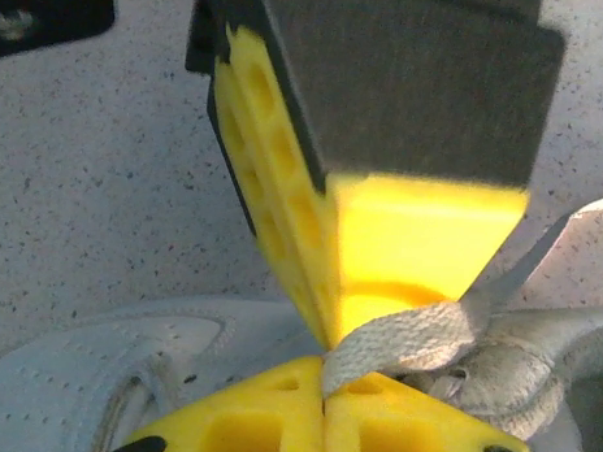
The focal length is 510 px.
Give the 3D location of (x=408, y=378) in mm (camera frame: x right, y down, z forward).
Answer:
(19, 27, 91)

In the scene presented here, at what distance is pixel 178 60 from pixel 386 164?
0.27 metres

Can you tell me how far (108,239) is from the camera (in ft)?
0.84

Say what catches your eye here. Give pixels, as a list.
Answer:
- lace (403, 343)

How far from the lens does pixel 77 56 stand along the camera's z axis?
334mm

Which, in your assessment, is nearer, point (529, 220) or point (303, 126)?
point (303, 126)

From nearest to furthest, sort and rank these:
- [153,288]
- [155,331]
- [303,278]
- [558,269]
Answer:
[303,278], [155,331], [558,269], [153,288]

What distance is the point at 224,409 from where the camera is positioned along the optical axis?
0.241 ft

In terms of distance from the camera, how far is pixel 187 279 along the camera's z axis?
0.780 ft

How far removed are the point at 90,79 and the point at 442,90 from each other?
0.30m

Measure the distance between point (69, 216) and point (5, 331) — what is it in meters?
0.06

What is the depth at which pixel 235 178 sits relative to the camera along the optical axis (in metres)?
0.12

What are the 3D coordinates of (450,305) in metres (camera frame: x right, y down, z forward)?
(0.026, 0.014, 0.088)

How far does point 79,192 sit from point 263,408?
23.5cm

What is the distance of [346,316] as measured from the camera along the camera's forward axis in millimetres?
85

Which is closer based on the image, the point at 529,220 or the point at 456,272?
the point at 456,272

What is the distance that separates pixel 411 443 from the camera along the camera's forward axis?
7.3 cm

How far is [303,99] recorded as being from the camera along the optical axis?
0.07 meters
